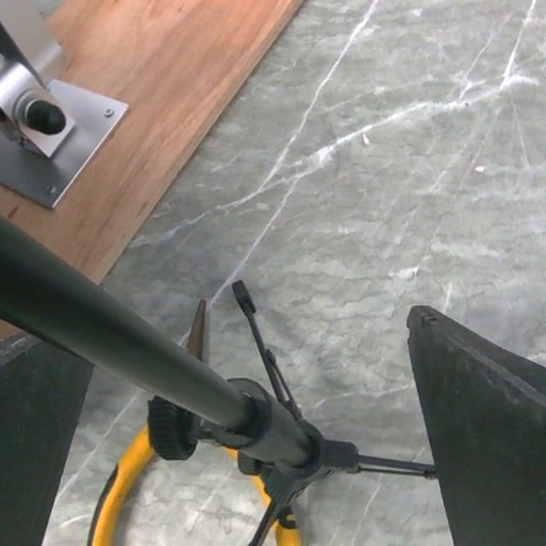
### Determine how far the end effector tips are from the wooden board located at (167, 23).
Something like 374 mm.

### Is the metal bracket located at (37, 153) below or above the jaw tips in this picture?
The metal bracket located at (37, 153) appears above the jaw tips in the picture.

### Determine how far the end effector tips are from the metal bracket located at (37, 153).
Something like 328 mm.

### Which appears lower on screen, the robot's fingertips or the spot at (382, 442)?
In the frame, the spot at (382, 442) appears lower than the robot's fingertips.

